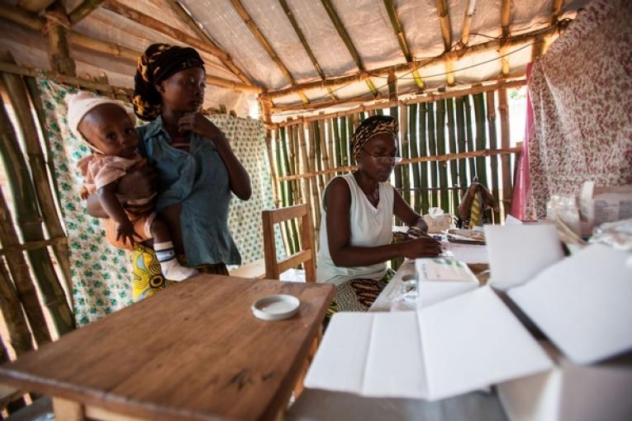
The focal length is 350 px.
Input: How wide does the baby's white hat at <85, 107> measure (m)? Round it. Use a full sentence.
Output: The baby's white hat at <85, 107> is roughly 0.15 m across.
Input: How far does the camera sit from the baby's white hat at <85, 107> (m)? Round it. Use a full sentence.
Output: From where the picture was taken, the baby's white hat at <85, 107> is about 0.89 m away.
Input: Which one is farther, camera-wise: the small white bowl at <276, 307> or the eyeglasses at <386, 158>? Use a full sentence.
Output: Measured from the camera, the farther of the small white bowl at <276, 307> and the eyeglasses at <386, 158> is the eyeglasses.
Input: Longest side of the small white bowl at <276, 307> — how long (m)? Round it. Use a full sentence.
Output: The longest side of the small white bowl at <276, 307> is approximately 0.09 m.
